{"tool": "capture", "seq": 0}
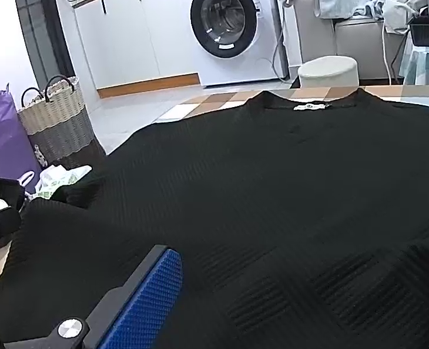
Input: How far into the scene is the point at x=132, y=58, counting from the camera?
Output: Looks like 9.6 ft.
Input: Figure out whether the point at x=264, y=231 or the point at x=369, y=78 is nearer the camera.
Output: I'd say the point at x=264, y=231.
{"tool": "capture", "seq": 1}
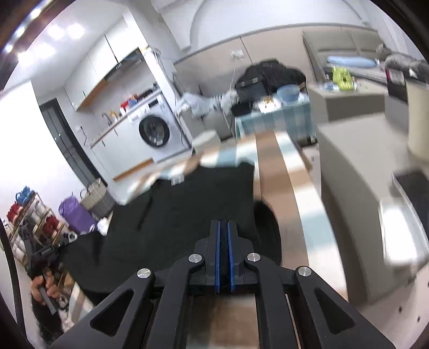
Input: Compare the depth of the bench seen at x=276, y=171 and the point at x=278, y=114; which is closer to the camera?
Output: That would be the bench seen at x=276, y=171.
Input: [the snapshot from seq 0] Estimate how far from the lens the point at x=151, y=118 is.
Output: Close to 7.8 ft.
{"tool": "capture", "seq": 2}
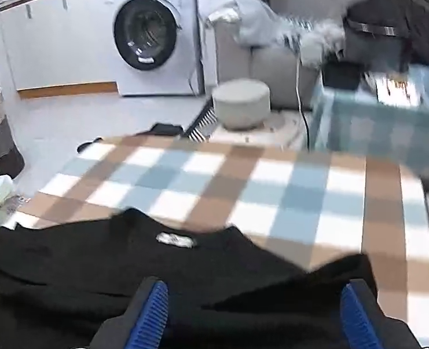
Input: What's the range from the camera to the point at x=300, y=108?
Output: About 6.3 ft.
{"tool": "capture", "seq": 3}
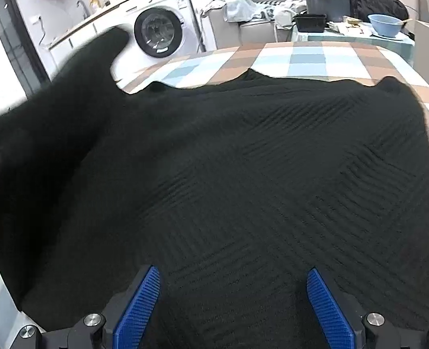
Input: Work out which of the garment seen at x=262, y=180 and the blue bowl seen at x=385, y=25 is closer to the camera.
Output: The garment sits closer.
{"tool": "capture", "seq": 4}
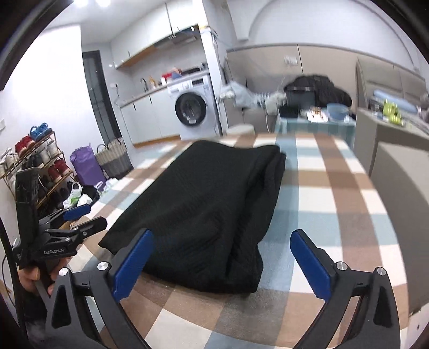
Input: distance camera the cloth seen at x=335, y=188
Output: About 0.8 ft from the camera.
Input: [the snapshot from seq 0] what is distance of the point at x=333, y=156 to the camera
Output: It's about 1.3 ft away.
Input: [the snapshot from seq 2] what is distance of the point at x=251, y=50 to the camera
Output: Somewhere near 6.2 ft.
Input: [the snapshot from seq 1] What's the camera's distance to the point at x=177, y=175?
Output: 1.8 ft or so.
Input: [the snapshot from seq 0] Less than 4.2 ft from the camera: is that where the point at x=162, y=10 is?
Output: No.
